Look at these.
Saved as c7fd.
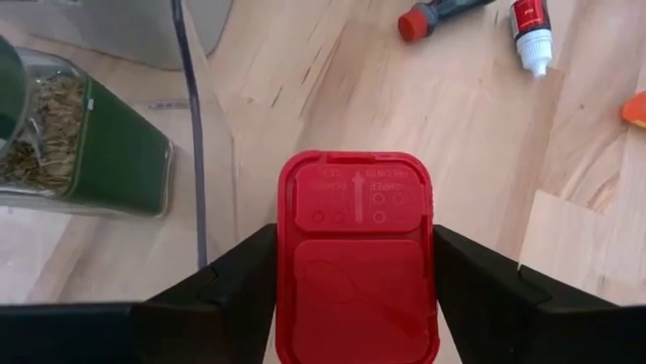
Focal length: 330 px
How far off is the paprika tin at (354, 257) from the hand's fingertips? ~0.015 metres
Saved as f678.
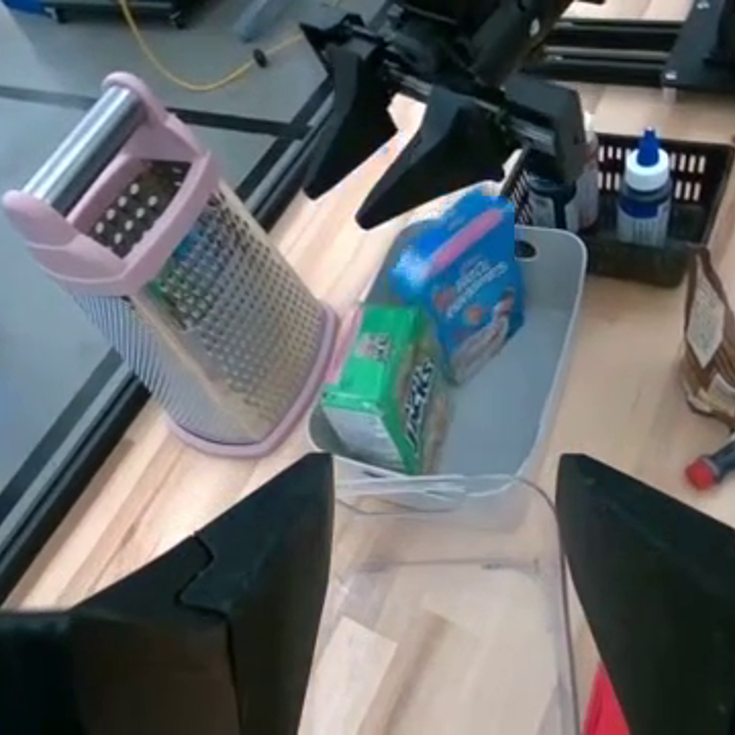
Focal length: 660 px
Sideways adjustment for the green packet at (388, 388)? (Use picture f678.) 0.011 metres left
